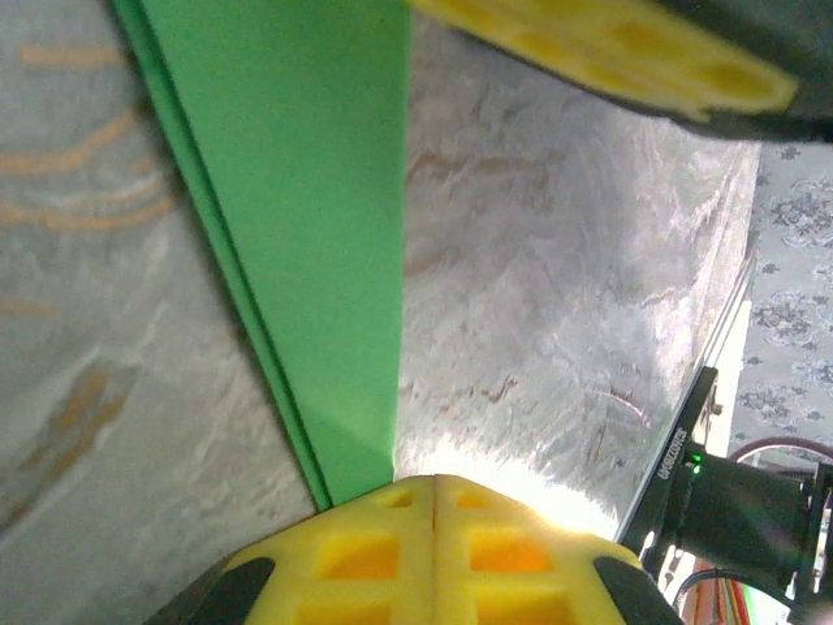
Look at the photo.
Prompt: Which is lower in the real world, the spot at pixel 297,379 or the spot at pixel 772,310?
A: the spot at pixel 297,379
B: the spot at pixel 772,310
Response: A

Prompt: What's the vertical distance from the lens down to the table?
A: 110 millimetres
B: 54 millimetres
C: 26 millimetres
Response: B

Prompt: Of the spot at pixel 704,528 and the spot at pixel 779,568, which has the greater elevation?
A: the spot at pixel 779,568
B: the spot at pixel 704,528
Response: A

